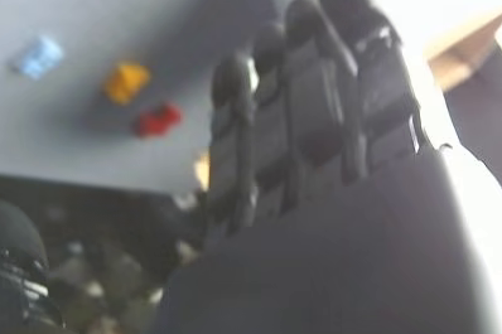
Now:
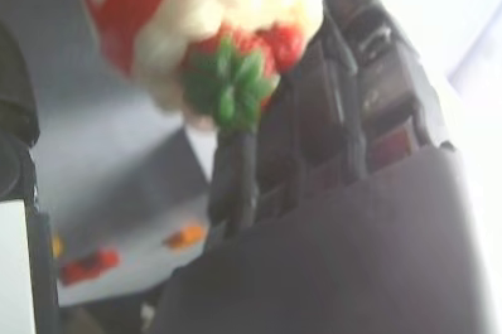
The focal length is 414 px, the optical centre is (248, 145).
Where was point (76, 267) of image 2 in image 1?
[149, 117]
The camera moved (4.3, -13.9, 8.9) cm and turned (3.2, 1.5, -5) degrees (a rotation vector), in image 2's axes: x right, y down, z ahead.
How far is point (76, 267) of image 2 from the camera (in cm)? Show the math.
Same point in image 1: (149, 117)
Lens distortion: small
Corrected for the turn = (149, 117) rotated by (-3.2, -1.5, 5) degrees = (140, 131)
Parallax in y = 131 - 267 = -136 px
Pixels from centre = 131 - 145 = -14 px
Depth = (focal length · move down - pixels from centre · move ahead) / parallax = (414 · (-13.9) - (-14) · 8.9) / (-136) = (-5754.6 - (-124.6)) / (-136) = -5630 / (-136) = 41.4 cm
